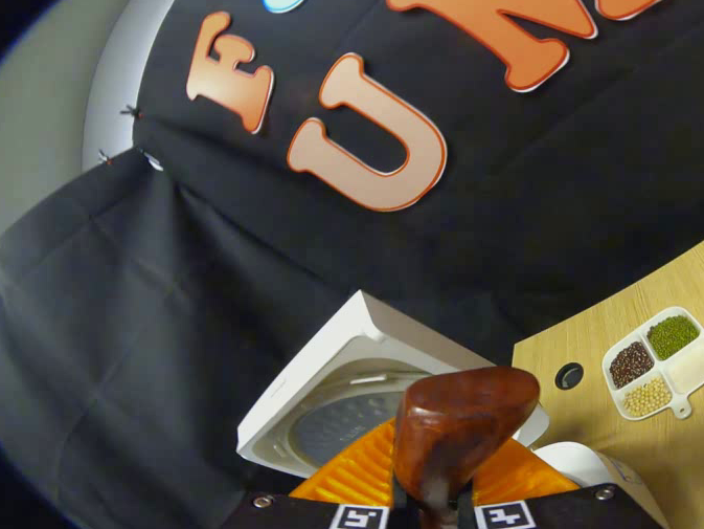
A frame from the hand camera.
distance from camera to the cooker lid located at (340, 393) (inches): 9
distance camera to the point at (213, 393) (inches): 31
depth difference (the point at (689, 362) farther than the spoon located at (466, 419)) (inches): 7
lens-to-point at (299, 276) distance (inches): 35
d(the spoon located at (466, 419), the cooker lid located at (340, 393)) (inches): 7
front-most of the point at (291, 46), the point at (693, 145): point at (693, 145)
farthest of the point at (262, 334) and the point at (210, 146): point at (262, 334)
